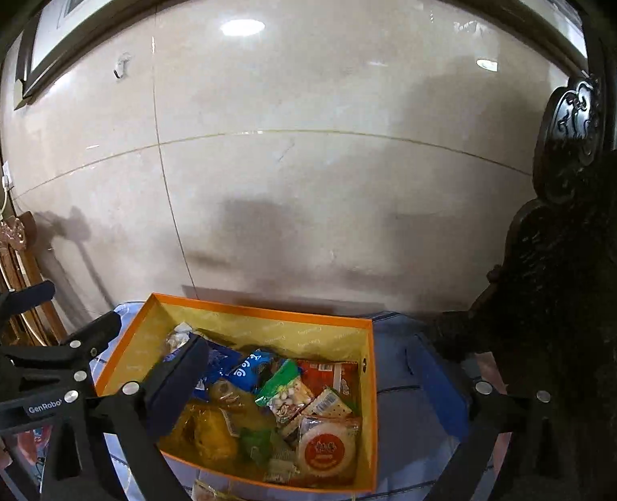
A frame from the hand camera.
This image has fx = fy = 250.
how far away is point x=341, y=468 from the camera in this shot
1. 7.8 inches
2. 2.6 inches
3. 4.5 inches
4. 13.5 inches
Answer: 1
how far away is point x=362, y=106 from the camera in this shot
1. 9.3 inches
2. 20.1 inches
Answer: 1
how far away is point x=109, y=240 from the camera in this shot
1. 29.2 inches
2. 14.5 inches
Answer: 2
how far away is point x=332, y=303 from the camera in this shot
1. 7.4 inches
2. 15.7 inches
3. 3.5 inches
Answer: 2
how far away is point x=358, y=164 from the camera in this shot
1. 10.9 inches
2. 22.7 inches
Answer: 1
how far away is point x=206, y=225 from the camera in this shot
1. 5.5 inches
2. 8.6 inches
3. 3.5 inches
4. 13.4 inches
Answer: 4
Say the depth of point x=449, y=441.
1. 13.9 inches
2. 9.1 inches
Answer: 2
